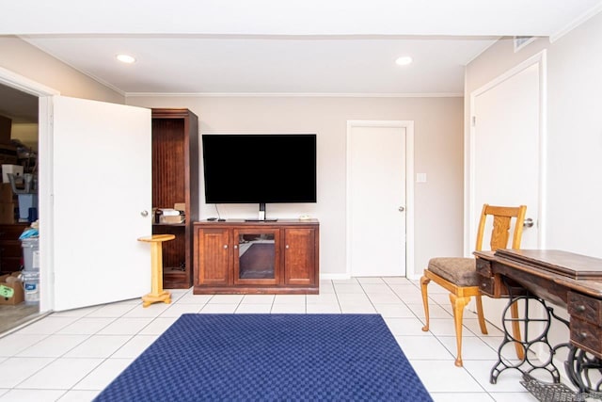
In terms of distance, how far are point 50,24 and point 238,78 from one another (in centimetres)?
160

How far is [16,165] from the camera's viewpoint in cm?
373

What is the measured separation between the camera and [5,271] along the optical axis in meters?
3.40

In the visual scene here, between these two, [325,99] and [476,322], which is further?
[325,99]

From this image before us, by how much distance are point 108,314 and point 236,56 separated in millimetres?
2684

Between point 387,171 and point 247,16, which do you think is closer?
point 247,16

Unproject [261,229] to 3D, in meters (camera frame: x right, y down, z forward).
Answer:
(-0.44, 0.32, 3.11)

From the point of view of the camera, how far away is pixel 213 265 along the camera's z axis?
3.09m

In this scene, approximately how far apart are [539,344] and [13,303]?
4628 mm

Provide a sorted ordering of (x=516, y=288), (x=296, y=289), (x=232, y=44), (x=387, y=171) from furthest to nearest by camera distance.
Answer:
(x=387, y=171), (x=296, y=289), (x=232, y=44), (x=516, y=288)

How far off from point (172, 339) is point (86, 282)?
1.26m

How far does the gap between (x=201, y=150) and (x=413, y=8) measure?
9.11 ft

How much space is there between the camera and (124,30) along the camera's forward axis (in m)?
1.84

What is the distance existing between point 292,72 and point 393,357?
8.93ft

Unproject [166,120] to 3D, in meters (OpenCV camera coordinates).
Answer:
(-1.72, -1.02, 3.53)

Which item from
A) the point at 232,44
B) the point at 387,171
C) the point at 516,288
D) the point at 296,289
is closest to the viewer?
the point at 516,288

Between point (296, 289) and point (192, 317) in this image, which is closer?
point (192, 317)

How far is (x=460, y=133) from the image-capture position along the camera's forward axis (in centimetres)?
359

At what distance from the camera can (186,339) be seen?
2.12 metres

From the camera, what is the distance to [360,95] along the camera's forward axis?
11.6ft

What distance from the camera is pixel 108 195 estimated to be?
2750 millimetres

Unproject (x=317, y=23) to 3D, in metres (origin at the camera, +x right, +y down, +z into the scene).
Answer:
(0.10, -1.12, 1.74)

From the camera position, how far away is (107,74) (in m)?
2.98
